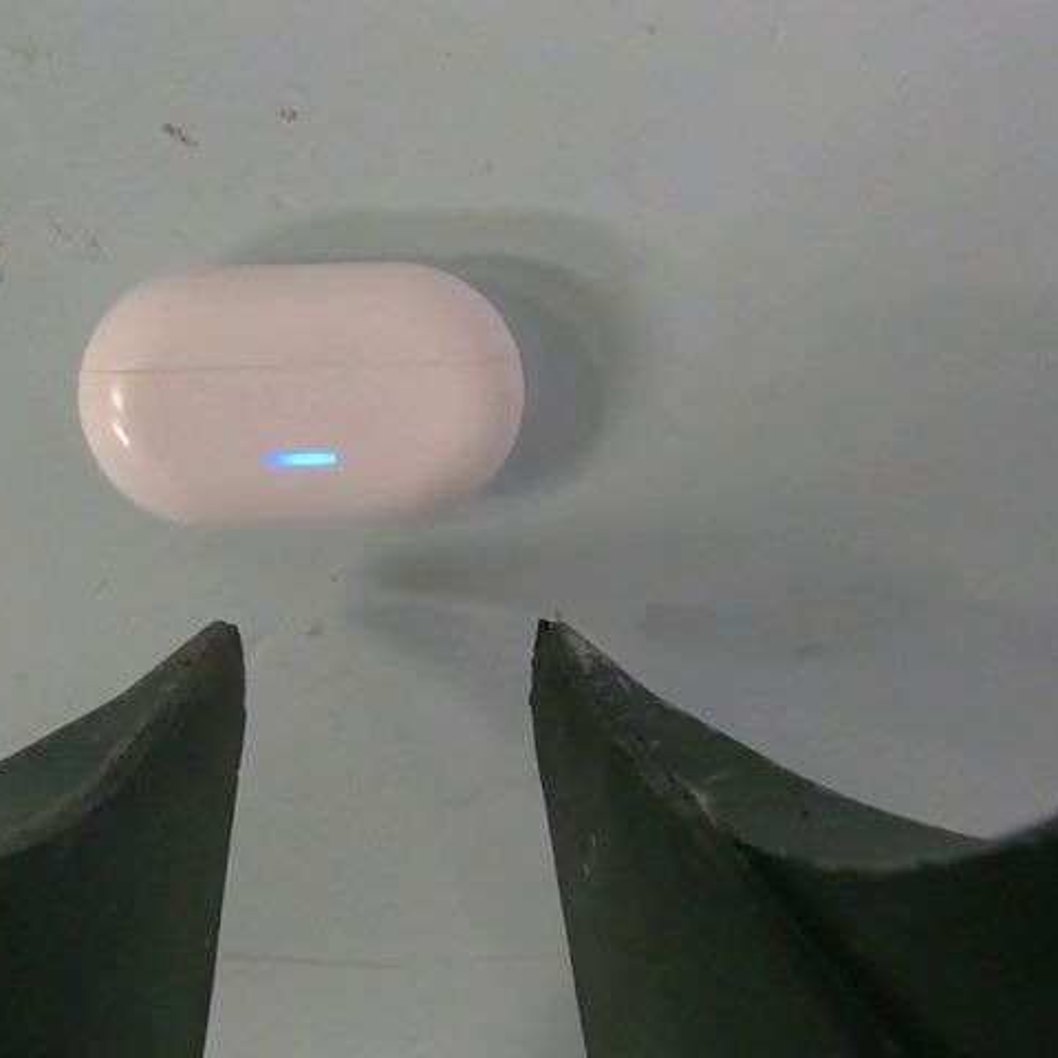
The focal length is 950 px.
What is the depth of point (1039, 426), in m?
0.17
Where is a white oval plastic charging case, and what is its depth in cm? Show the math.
Pixel: (300, 391)
Endpoints: (80, 398), (522, 386)
Size in the image = sqrt((522 - 80)^2 + (398 - 386)^2) = 442 px
Physical size: about 6.7 cm
Distance = focal length * physical size / size in the image = 950 * 6.7 / 442 = 14.4 cm
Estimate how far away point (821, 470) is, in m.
0.17
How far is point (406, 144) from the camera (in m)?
0.15
